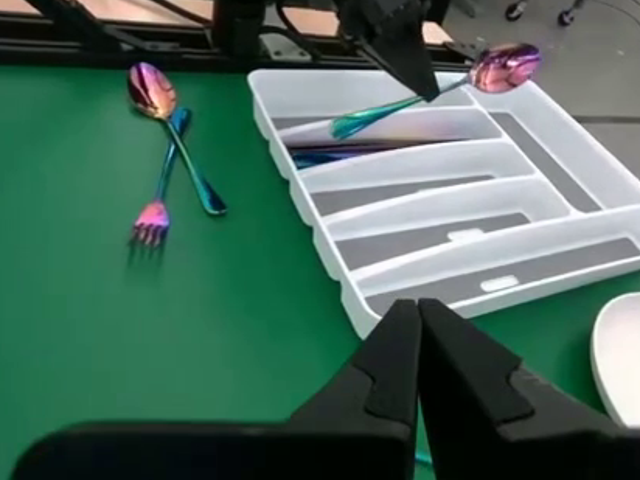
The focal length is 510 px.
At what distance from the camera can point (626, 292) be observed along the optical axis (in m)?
0.468

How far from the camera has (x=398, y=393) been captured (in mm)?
65

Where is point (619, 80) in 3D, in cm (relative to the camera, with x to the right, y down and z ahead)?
(197.9, -105.9, 311.6)

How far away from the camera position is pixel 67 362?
1.033 ft

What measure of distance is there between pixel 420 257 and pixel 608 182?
0.292 meters

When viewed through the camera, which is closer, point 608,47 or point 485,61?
point 485,61

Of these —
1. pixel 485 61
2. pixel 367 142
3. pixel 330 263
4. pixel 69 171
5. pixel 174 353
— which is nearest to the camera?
pixel 174 353

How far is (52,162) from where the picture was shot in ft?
1.384

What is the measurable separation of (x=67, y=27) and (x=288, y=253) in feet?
1.021

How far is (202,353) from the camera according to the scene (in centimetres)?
33.7

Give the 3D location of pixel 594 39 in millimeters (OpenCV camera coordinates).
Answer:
(2057, -1504, 3543)

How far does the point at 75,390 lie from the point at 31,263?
0.333 feet

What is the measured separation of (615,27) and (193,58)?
4500 millimetres

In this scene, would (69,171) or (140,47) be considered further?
(140,47)

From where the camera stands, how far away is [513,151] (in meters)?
0.515

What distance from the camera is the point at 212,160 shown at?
0.466 m

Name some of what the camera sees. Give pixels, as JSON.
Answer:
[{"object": "iridescent spoon", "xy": [446, 87]}]

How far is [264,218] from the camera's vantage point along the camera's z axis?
43.2 cm
